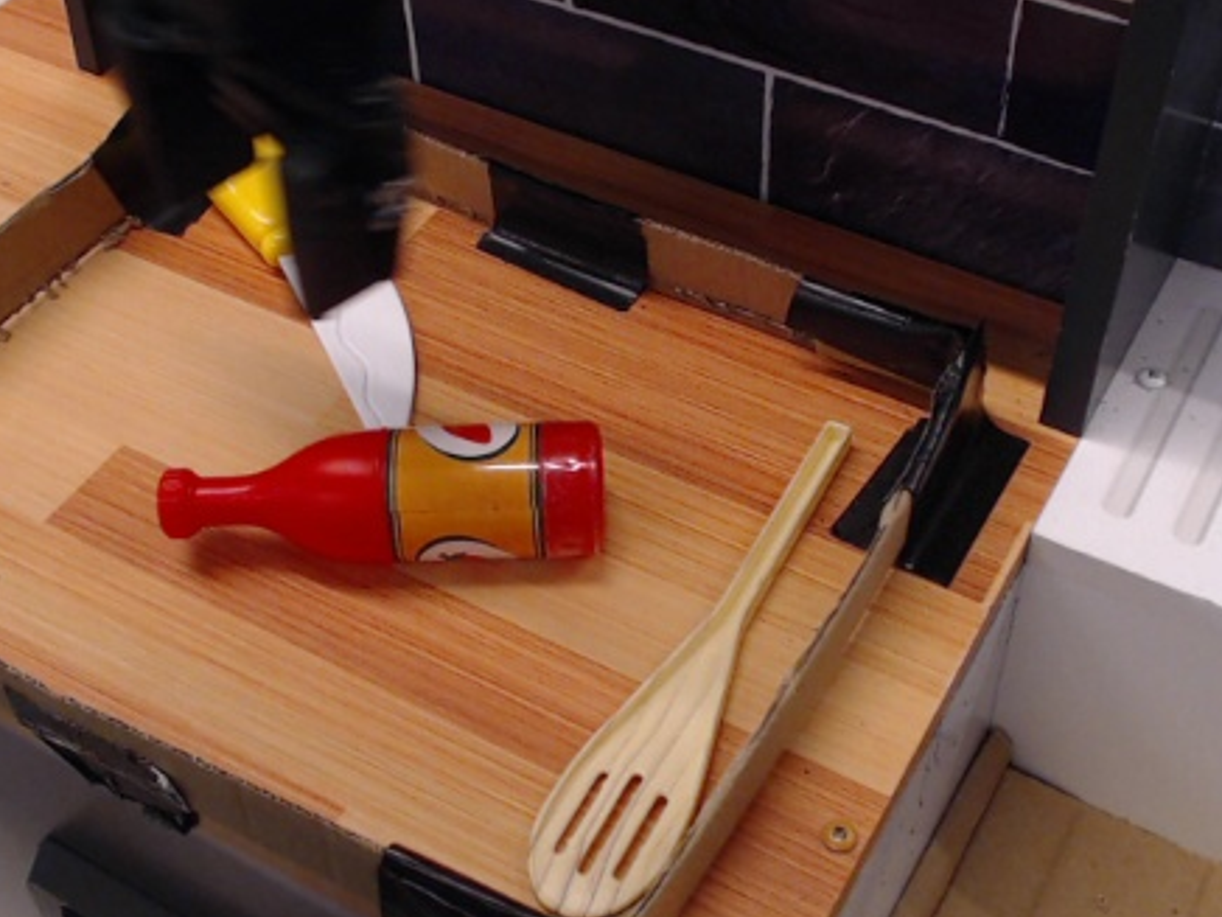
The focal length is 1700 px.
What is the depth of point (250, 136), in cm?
42.3
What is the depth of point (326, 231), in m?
0.361
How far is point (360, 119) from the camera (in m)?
0.338
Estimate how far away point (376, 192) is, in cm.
35.1
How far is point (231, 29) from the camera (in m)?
0.348
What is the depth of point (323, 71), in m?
0.348
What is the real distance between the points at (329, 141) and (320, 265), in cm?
3.0
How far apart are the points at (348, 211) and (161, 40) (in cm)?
6.8
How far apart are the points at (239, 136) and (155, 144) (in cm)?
2.3
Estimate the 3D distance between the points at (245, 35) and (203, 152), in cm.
7.1
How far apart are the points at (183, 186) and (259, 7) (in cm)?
8.1
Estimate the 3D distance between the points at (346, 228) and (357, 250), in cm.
2.1
